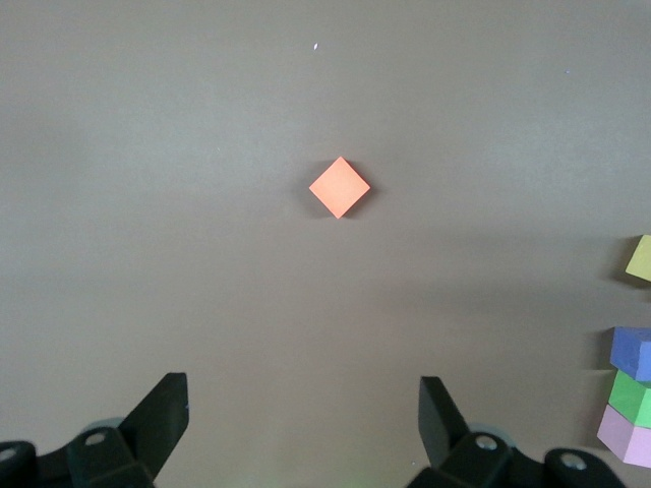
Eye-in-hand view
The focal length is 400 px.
Q1. How far sideways must you move the gripper to be aligned with the orange block at pixel <340, 187>?
A1. right 2.5 centimetres

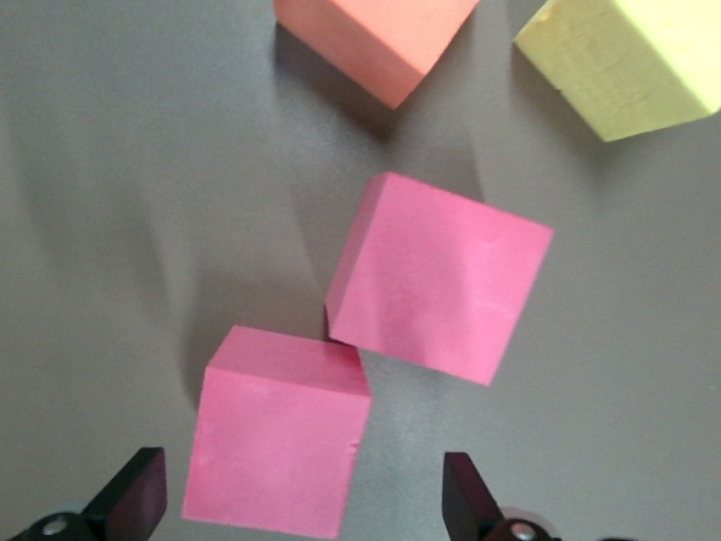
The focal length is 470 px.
Q2. How far sideways must you move the gripper to be aligned with the orange block at pixel <384, 43>?
A2. right 2.6 centimetres

